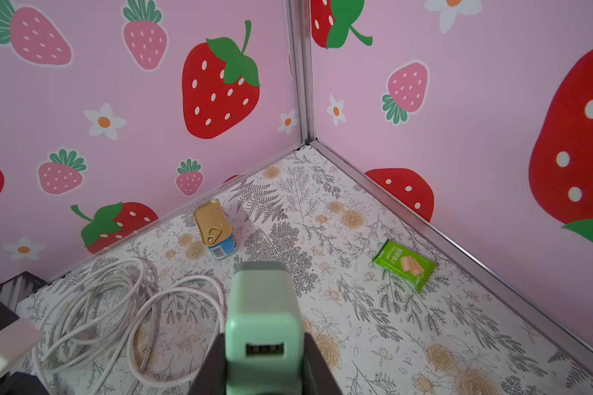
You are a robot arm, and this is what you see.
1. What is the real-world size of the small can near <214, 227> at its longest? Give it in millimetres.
close to 108 millimetres
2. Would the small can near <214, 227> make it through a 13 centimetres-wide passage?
Yes.
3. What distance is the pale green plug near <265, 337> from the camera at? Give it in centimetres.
Roughly 7.6 centimetres.
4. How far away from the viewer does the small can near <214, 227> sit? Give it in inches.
Estimated at 17.2 inches.
